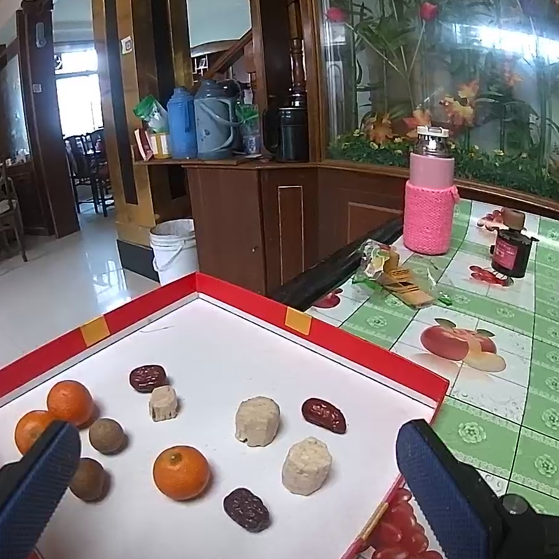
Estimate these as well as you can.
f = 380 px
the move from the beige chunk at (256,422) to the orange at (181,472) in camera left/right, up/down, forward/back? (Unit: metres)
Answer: left: 0.041, down: 0.019, back: 0.034
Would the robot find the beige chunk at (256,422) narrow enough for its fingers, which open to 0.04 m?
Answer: Yep
